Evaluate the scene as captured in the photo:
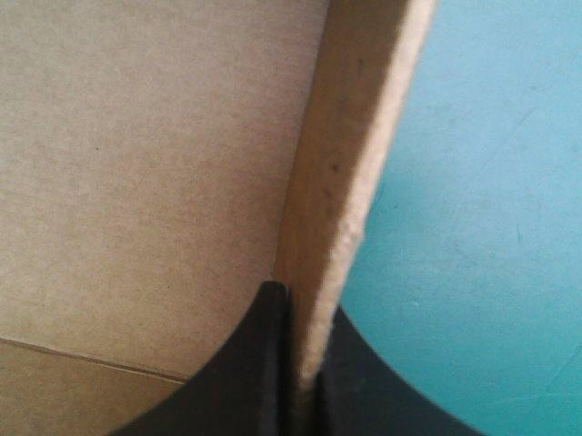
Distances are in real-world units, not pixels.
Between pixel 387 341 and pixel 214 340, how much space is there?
0.234ft

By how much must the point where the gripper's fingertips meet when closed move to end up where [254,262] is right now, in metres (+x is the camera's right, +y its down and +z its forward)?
(-0.016, -0.006, 0.056)

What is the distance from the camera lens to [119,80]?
16.5 cm

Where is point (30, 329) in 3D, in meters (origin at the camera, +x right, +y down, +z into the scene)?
(-0.110, 0.056, 0.191)

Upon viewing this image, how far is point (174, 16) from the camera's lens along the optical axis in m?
0.158

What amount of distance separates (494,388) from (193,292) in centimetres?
12.9

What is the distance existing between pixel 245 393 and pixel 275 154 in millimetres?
107

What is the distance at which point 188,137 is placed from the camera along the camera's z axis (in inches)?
6.61

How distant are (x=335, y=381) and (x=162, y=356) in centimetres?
13.6

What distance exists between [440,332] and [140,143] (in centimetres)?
14.0

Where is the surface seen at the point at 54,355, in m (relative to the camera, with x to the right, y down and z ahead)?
(-0.099, 0.067, 0.190)

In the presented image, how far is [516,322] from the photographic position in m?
0.178

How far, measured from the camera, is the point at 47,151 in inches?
6.88

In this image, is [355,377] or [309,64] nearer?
[355,377]

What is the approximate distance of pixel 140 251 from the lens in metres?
0.181

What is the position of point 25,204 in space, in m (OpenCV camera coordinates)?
(-0.106, 0.003, 0.181)

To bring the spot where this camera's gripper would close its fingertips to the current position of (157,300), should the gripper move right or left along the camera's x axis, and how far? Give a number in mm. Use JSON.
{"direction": "left", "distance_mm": 56}

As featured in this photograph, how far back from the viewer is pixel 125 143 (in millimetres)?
171

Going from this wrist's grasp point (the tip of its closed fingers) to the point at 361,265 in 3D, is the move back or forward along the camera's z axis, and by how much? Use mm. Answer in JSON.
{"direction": "forward", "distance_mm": 56}

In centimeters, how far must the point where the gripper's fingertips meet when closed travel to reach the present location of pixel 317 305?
3.9

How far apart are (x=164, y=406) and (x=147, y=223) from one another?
12.0cm

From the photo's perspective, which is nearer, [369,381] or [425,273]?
[369,381]

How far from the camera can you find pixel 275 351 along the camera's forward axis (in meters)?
0.084

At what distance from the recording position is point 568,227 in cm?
16.9
